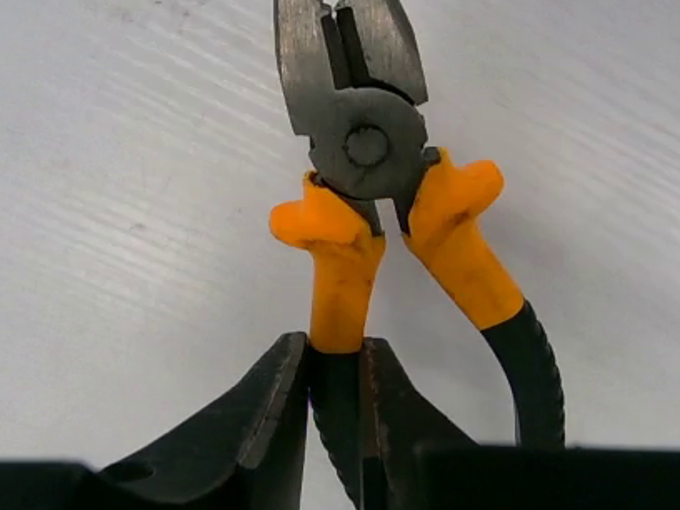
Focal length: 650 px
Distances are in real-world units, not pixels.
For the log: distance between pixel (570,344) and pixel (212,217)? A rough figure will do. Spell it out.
Eleven centimetres
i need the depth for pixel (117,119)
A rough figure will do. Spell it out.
Eighteen centimetres
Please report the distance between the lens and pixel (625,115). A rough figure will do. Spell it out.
Seventeen centimetres
